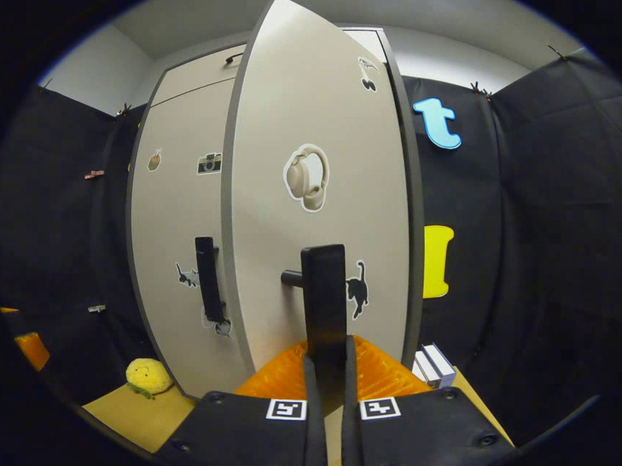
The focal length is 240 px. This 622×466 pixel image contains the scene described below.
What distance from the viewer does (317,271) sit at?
11.1cm

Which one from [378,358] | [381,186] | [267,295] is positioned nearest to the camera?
[378,358]

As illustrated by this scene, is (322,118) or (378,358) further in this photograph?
(322,118)

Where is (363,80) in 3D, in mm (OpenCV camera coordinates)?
(59, -211, 219)

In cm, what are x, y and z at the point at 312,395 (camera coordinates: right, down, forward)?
(-0.1, 7.6, 7.3)

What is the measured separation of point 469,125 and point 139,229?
1.154 meters

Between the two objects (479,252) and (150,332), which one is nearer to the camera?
(150,332)

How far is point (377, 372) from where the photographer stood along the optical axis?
8.7cm

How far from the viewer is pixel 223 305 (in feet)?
1.062

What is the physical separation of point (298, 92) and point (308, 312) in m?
0.170

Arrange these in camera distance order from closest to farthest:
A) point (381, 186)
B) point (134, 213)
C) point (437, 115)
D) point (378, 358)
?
point (378, 358) → point (381, 186) → point (134, 213) → point (437, 115)

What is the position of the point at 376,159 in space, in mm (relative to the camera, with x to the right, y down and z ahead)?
(67, -88, 226)

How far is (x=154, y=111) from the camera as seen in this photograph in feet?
1.135

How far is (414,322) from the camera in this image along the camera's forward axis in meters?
0.280

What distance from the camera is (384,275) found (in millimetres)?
232

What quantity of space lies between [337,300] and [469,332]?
100.7 centimetres

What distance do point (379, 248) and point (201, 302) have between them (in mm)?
300

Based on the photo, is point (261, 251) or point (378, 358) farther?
point (261, 251)

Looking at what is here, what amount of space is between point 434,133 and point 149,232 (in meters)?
0.934

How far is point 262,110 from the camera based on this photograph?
0.127 m

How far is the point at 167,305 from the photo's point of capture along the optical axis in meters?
0.356

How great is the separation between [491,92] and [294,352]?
1.371 meters

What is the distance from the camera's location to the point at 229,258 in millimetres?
118
